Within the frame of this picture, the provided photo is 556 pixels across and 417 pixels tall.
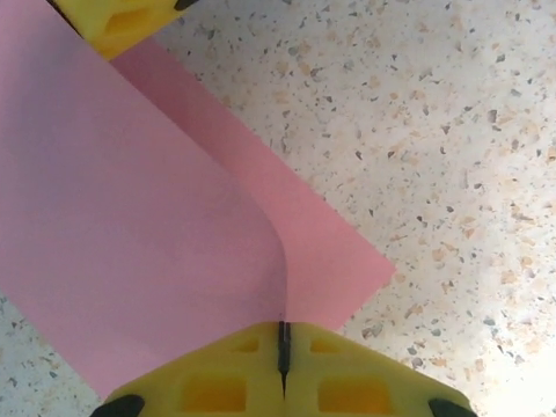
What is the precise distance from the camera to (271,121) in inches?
5.40

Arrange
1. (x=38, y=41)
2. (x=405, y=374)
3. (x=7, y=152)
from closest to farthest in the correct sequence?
(x=405, y=374) < (x=38, y=41) < (x=7, y=152)

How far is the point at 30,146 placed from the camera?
12.9cm

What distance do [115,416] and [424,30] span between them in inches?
4.70

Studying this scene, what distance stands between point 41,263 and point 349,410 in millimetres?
110

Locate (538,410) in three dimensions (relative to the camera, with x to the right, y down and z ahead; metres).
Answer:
(0.069, 0.054, 0.122)

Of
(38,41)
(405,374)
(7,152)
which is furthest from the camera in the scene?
(7,152)

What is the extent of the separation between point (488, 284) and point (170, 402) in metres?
0.09

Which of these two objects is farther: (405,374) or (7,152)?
(7,152)

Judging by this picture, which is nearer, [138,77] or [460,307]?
[460,307]

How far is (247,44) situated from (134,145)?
1.99 inches

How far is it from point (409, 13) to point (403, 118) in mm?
31

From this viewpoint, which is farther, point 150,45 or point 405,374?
point 150,45

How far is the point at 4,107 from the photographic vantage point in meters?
0.13

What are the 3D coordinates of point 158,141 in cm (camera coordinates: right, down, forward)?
(-3.0, -1.7, 11.1)

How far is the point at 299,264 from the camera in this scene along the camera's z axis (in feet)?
0.45

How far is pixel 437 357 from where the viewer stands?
0.419ft

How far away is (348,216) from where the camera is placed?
0.435ft

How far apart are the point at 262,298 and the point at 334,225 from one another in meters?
0.03

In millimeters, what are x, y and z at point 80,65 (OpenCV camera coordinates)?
(-49, -35, 110)

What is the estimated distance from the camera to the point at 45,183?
0.13 m

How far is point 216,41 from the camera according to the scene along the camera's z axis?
141 mm

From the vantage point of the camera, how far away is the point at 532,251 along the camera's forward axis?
0.396 ft
